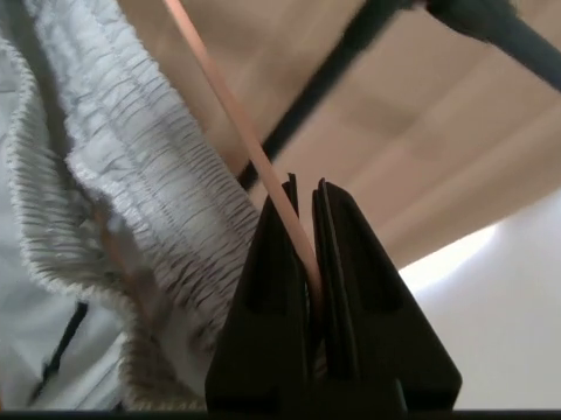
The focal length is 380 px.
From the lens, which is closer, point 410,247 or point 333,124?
point 333,124

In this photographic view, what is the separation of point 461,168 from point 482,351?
20.63 inches

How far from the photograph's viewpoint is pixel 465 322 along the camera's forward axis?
1037mm

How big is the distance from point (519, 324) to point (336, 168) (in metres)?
0.619

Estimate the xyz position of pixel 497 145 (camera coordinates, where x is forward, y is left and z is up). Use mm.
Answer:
(760, -435, 130)

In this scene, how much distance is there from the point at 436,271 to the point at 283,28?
84.6 cm

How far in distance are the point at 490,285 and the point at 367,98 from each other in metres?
0.650

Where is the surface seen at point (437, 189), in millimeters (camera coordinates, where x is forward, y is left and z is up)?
(878, -363, 47)

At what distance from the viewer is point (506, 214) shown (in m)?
0.958

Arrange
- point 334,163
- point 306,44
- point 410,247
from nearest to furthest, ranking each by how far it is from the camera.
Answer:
1. point 306,44
2. point 334,163
3. point 410,247

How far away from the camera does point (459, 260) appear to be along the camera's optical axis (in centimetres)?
105.0

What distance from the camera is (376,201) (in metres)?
0.925

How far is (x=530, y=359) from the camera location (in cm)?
92.6

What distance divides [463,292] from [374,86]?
688 millimetres

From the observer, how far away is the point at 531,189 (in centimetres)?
88.0

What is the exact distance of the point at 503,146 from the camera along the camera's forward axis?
0.763m

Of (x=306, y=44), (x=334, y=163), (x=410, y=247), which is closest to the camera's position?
(x=306, y=44)

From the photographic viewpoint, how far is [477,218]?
98.0 cm

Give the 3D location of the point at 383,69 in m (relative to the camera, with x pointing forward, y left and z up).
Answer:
(0.603, -0.164, 0.224)

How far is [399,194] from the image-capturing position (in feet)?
2.943

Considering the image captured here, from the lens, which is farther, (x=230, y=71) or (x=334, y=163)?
(x=334, y=163)

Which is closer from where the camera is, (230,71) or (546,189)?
(230,71)

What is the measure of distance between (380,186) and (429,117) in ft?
0.706
